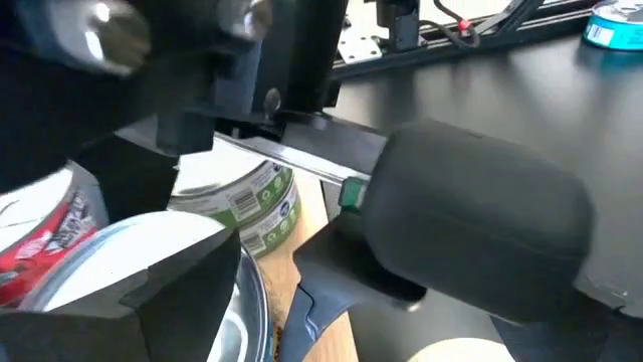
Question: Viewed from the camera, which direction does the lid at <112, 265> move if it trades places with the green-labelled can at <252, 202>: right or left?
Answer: right

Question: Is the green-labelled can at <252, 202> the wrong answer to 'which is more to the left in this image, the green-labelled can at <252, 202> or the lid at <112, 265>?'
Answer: yes

